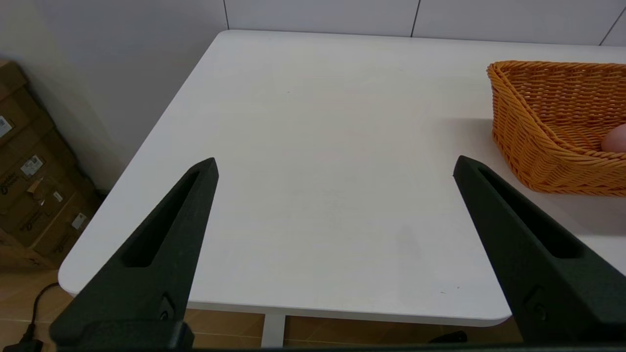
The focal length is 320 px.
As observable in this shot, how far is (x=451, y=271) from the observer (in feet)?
0.992

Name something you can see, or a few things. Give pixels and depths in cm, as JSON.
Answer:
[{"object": "table", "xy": [313, 186], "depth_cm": 37.0}]

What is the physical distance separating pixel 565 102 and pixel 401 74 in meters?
0.250

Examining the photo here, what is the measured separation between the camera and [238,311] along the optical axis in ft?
0.913

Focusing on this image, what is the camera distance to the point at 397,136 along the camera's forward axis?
1.457 feet

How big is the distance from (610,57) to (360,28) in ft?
1.751

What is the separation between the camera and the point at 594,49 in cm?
69.1

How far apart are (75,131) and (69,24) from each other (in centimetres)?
33.4

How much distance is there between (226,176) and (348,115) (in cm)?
20.7

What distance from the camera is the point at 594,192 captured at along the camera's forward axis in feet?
1.202

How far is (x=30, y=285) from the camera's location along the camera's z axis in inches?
38.32

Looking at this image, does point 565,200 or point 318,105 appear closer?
point 565,200

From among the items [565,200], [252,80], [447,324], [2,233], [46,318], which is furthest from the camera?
[46,318]

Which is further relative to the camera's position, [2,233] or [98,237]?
[2,233]

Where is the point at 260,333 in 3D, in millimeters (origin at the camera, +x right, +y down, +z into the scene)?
(-153, 410, 842)

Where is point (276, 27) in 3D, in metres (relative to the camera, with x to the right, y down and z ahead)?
(-0.089, -0.330, 0.679)

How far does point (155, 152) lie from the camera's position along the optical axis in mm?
400

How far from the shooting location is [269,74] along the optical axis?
1.804ft
